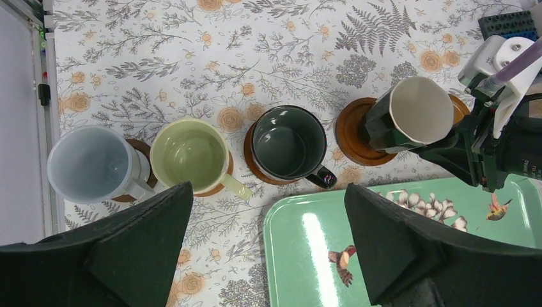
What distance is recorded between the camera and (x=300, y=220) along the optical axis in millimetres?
405

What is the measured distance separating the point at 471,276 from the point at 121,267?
0.294 ft

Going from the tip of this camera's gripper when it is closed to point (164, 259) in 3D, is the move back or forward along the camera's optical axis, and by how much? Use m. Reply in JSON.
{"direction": "back", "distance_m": 0.037}

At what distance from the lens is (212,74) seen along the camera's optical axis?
42.8 cm

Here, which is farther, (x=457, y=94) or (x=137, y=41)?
(x=457, y=94)

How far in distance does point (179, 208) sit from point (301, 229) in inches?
11.74

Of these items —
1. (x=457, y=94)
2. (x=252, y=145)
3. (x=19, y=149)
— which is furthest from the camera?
(x=457, y=94)

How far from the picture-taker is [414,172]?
0.440m

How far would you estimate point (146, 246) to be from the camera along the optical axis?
0.314ft

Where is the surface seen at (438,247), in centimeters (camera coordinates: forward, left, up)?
(6.9, -4.2, -2.3)

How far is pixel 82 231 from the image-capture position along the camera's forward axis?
8.1 centimetres

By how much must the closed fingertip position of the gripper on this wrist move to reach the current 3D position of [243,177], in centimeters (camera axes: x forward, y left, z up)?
(26.0, 4.1, -1.2)

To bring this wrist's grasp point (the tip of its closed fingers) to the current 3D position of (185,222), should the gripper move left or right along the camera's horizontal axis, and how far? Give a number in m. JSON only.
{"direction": "left", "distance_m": 0.042}

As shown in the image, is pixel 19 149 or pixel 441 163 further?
pixel 19 149

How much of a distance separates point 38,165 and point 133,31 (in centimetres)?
25.4

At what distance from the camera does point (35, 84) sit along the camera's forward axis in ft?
1.417

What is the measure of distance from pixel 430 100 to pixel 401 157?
12.5 centimetres

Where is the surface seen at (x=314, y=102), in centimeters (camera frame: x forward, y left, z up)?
(43.8, -6.7, 8.6)

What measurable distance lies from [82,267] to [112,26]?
47.1 centimetres

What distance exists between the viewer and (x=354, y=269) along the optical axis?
1.322 feet

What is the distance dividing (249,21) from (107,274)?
0.451m

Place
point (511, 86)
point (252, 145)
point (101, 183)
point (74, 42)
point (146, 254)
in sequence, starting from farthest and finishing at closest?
point (74, 42) > point (101, 183) > point (252, 145) > point (511, 86) > point (146, 254)

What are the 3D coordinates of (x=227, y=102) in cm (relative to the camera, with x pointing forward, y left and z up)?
(42.4, 6.8, 8.4)

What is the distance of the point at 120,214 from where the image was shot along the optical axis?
0.314 ft

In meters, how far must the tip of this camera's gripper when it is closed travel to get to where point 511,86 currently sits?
0.212

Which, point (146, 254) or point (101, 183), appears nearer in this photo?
point (146, 254)

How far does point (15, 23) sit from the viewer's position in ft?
1.354
